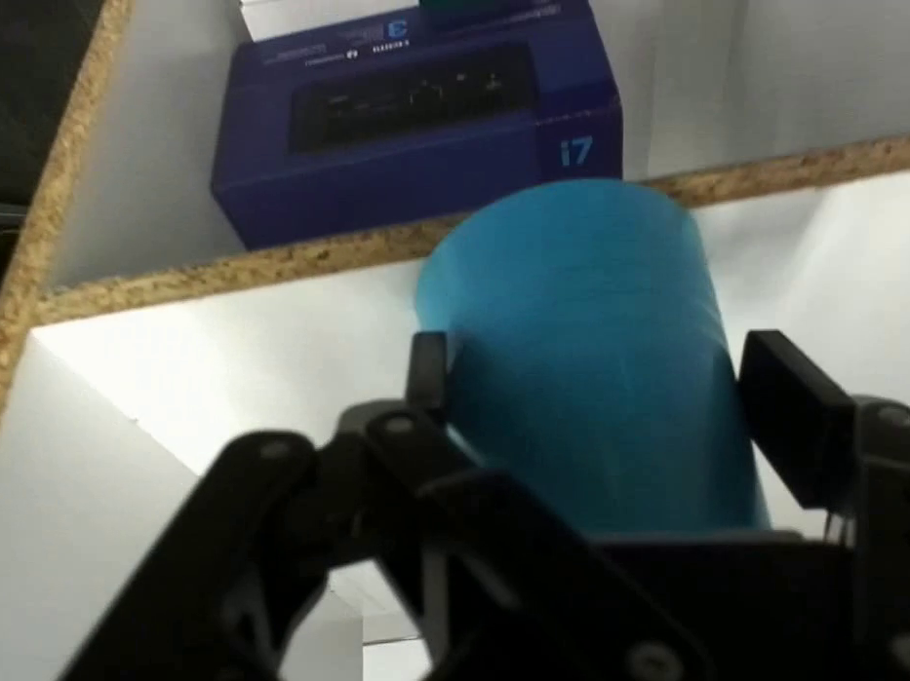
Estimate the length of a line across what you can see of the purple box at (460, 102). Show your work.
Actual size: about 17.9 cm
Endpoints: (216, 147), (611, 76)
Size in the image = sqrt((611 - 216)^2 + (147 - 76)^2) = 401 px
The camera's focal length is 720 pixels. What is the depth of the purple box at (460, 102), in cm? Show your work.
Depth = focal length * actual size / size in the image = 720 * 17.9 / 401 = 32.1 cm
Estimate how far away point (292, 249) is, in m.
0.186
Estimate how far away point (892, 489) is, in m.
0.091
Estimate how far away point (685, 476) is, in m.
0.131
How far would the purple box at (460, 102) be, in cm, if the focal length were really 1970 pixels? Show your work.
Depth = focal length * actual size / size in the image = 1970 * 17.9 / 401 = 87.9 cm
